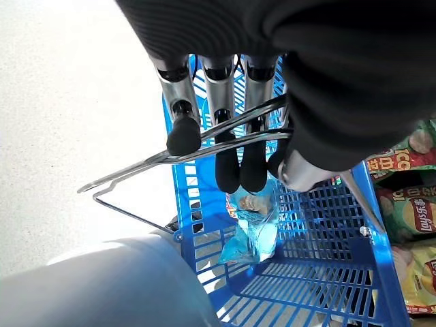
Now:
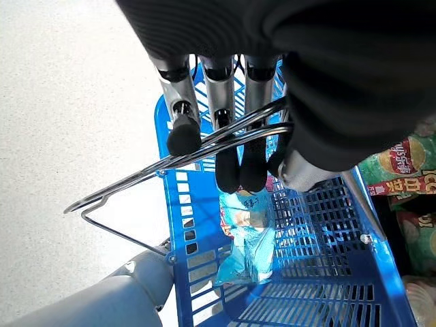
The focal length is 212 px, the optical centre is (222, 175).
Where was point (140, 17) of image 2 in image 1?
on the gripper
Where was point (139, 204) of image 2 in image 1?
[137, 194]
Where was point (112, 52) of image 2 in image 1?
[99, 44]
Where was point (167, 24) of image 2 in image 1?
on the gripper
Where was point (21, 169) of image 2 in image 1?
[14, 165]
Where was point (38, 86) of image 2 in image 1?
[24, 80]
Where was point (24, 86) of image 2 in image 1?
[10, 80]
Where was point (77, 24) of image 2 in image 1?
[60, 16]
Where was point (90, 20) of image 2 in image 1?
[74, 11]
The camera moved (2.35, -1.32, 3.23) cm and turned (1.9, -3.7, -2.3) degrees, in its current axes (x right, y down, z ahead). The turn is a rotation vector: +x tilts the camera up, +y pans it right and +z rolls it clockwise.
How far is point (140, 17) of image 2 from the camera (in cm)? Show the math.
Match in image 1: it moves with the camera, so can't triangulate
Estimated depth ≈ 6.2 cm
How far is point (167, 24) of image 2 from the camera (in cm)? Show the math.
Match in image 1: it moves with the camera, so can't triangulate
Estimated depth ≈ 6.2 cm
